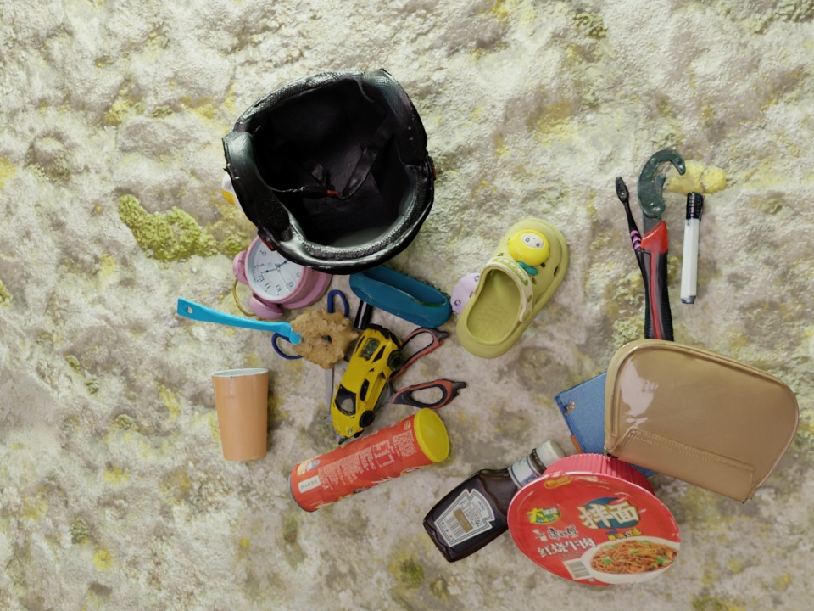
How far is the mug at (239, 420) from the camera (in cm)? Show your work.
Opposite edges: (239, 368), (239, 461)
Real span parallel to the image plane ≈ 13.1 cm
Apparent span = 461 - 368 = 93 px
Focal length ≈ 780 px
Distance = focal length · real span / apparent span = 780 · 13.1 / 93 = 109.9 cm
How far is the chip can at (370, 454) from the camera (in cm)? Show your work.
Opposite edges: (291, 491), (447, 430)
Real span parallel to the image plane ≈ 22.1 cm
Apparent span = √((447 - 291)² + (491 - 430)²) = 168 px
Distance = focal length · real span / apparent span = 780 · 22.1 / 168 = 102.6 cm
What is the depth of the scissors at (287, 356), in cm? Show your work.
Opposite edges: (279, 356), (344, 293)
Real span parallel to the image plane ≈ 12.7 cm
Apparent span = √((344 - 279)² + (356 - 293)²) = 91 px
Distance = focal length · real span / apparent span = 780 · 12.7 / 91 = 108.9 cm
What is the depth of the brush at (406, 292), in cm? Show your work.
Opposite edges: (350, 275), (449, 317)
Real span parallel to the image plane ≈ 14.0 cm
Apparent span = √((449 - 350)² + (317 - 275)²) = 108 px
Distance = focal length · real span / apparent span = 780 · 14.0 / 108 = 101.1 cm
